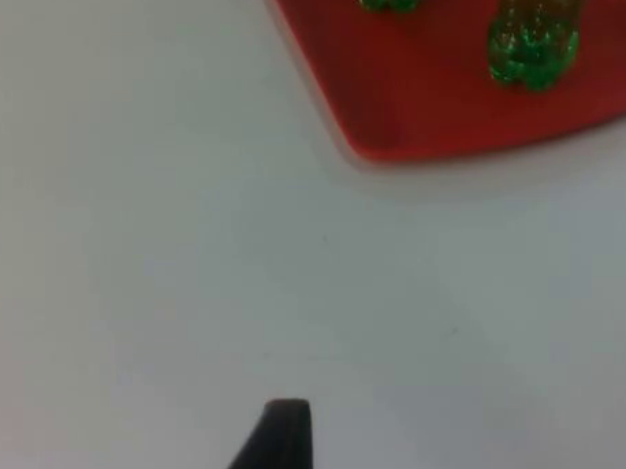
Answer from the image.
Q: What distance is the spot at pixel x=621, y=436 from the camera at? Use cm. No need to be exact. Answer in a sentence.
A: The spot at pixel x=621, y=436 appears at a camera distance of 42 cm.
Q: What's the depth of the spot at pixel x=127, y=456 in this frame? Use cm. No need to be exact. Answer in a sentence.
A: From where the picture was taken, the spot at pixel x=127, y=456 is about 42 cm away.
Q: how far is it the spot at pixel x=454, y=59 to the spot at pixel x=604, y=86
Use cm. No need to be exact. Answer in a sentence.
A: The real-world distance between the spot at pixel x=454, y=59 and the spot at pixel x=604, y=86 is approximately 11 cm.
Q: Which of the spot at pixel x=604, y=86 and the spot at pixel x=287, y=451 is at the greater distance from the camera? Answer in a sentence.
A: Between the spot at pixel x=604, y=86 and the spot at pixel x=287, y=451, the object deeper in the scene is the spot at pixel x=604, y=86.
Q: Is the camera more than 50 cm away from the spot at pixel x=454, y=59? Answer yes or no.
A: yes
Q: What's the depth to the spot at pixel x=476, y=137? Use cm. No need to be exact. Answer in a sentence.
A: The z-distance from the camera to the spot at pixel x=476, y=137 is 54 cm.
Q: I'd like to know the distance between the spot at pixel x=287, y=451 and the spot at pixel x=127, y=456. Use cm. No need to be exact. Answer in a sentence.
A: Going straight from the spot at pixel x=287, y=451 to the spot at pixel x=127, y=456 covers 34 cm.
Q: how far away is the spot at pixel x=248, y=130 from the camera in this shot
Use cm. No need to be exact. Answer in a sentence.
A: The spot at pixel x=248, y=130 sits 57 cm from the camera.
